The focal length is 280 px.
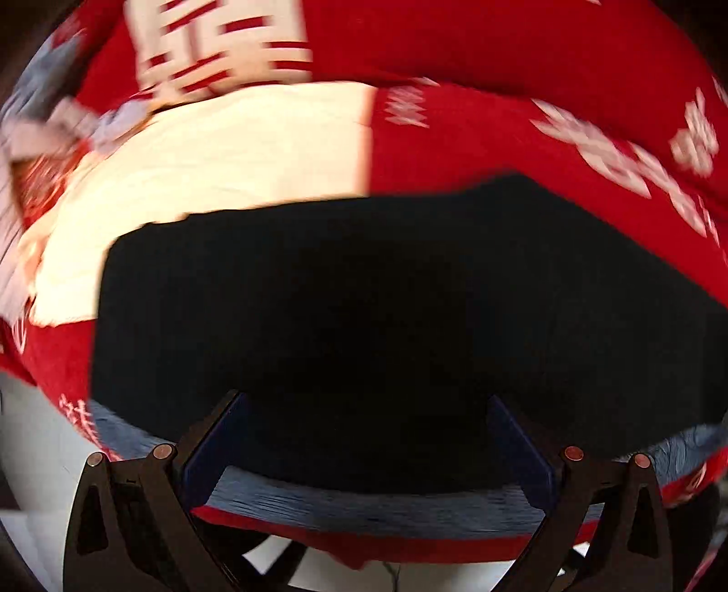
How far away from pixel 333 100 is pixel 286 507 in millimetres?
388

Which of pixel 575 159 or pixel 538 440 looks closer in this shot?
pixel 538 440

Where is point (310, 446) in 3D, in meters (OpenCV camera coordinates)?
(-0.029, 0.069, 0.128)

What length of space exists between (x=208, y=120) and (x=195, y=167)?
111 millimetres

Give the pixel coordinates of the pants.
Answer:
[364,319]

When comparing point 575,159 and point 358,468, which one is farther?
point 575,159

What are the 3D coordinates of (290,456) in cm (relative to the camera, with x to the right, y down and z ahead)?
(-4.0, 7.5, 12.7)

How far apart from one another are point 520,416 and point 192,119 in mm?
483

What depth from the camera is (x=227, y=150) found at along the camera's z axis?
24.4 centimetres

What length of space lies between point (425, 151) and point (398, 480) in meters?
0.25

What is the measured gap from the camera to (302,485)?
4.80 inches

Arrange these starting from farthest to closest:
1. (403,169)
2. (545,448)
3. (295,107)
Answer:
(295,107) → (403,169) → (545,448)

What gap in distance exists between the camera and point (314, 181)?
8.47 inches

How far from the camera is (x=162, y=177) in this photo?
0.784 ft

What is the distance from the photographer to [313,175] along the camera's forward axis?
0.22m

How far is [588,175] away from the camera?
214 millimetres

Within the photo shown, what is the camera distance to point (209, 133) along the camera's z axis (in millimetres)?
262

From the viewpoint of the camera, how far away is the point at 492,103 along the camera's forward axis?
26.7 cm

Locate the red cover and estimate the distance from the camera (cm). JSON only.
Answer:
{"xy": [523, 150], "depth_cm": 22.6}
